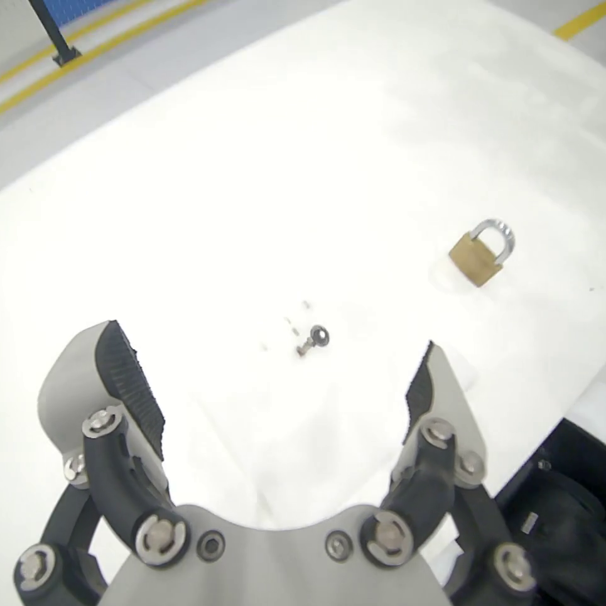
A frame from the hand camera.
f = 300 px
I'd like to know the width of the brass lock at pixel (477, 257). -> 5.5 cm
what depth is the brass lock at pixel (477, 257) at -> 26.7 cm
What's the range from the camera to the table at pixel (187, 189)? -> 34.1 cm
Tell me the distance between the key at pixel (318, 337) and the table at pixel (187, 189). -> 23.2 cm
